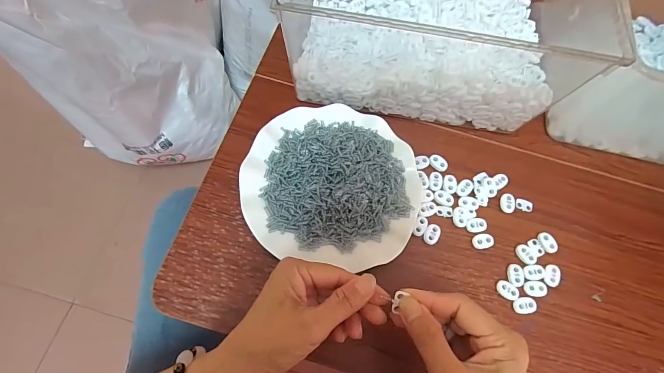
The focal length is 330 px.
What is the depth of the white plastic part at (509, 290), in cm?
34.0
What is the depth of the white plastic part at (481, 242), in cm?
35.7
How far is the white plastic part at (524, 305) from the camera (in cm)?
33.8
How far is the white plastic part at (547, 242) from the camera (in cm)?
36.4
